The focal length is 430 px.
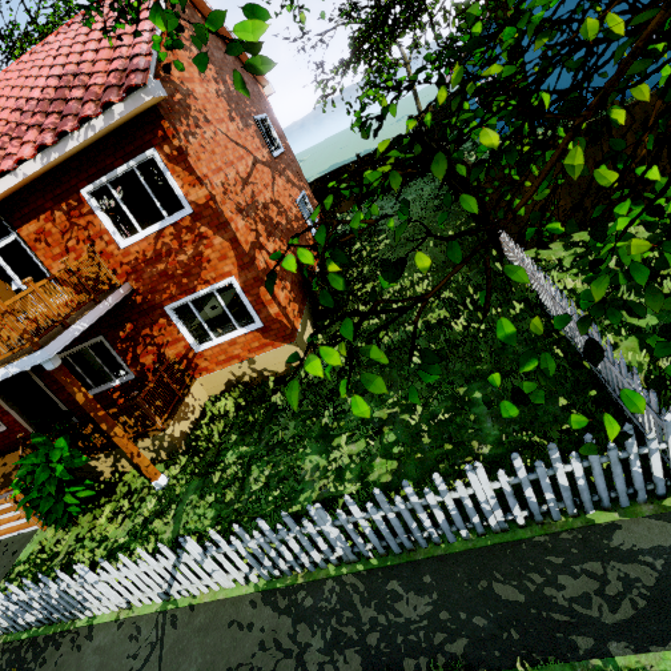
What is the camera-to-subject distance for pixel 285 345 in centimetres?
1055

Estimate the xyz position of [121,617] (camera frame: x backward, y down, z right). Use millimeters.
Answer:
(-6825, 4515, -3434)

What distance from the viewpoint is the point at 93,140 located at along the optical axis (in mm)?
8253

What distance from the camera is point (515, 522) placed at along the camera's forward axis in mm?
5306

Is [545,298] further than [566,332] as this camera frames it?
Yes

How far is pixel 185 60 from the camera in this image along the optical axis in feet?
33.3

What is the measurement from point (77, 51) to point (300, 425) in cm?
997

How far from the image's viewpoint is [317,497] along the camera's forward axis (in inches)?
276

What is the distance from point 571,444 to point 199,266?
797cm

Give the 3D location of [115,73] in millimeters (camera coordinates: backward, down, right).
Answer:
(-7885, -4916, -4143)

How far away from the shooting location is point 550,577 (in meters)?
4.66

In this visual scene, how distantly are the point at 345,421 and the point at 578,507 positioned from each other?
13.6 feet

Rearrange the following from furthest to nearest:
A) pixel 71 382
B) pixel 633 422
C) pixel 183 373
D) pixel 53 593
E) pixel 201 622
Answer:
pixel 183 373 > pixel 71 382 > pixel 53 593 > pixel 201 622 > pixel 633 422

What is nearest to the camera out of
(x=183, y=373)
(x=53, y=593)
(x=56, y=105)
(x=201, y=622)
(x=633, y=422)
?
(x=633, y=422)

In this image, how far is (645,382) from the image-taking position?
6146mm

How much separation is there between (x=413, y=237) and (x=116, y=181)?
9783 mm

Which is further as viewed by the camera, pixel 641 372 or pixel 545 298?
pixel 545 298

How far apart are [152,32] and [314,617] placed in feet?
34.5

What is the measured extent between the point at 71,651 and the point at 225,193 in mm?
8868

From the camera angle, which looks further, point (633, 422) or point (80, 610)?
point (80, 610)

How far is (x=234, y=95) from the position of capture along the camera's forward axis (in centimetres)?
1288

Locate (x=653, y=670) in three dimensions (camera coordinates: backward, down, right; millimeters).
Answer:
(-3748, 2885, 2735)

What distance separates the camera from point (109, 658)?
247 inches
